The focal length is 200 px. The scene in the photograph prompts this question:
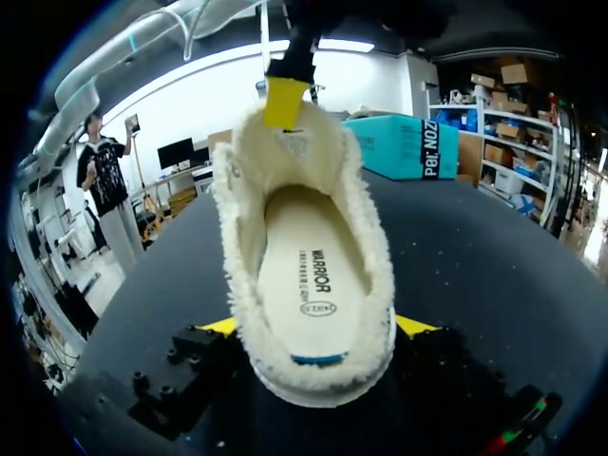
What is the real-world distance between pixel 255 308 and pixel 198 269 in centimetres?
14.0

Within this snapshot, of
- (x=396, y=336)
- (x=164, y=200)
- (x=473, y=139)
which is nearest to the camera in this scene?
(x=396, y=336)

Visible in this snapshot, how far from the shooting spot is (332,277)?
0.332 ft

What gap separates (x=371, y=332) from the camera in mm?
64

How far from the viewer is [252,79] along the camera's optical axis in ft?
7.404

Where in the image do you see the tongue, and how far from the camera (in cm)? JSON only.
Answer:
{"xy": [286, 153], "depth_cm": 13.3}

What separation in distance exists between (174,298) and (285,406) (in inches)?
5.31

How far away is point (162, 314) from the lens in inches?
4.87

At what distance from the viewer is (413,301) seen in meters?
0.123

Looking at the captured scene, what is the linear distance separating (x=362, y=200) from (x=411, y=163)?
1.232ft

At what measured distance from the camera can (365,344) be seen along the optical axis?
0.061 meters

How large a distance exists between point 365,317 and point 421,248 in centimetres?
13.9

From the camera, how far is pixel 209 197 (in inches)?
17.04

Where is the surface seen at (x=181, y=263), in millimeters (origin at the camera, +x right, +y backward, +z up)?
(-154, -190, -23)

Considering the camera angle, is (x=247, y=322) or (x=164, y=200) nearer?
(x=247, y=322)

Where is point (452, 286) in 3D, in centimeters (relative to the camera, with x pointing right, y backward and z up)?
(10.7, -12.8, -3.4)

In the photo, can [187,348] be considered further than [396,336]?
No

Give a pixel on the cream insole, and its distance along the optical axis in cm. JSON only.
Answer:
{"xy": [309, 275], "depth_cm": 10.4}

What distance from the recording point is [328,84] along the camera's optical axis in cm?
254.3
